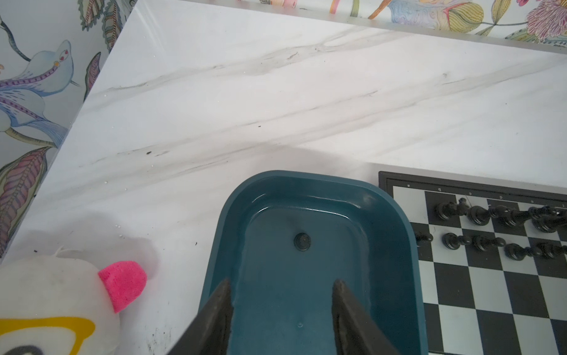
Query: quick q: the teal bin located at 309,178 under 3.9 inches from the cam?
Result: no
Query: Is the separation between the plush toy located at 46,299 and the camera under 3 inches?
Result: no
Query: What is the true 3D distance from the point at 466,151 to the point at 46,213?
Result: Approximately 20.2 inches.
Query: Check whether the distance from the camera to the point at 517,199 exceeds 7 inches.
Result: yes
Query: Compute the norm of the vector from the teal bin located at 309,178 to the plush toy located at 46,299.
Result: About 8.3 inches.
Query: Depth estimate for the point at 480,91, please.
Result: Roughly 12.3 inches from the viewpoint.
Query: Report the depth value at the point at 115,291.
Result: I'd say 7.2 inches.
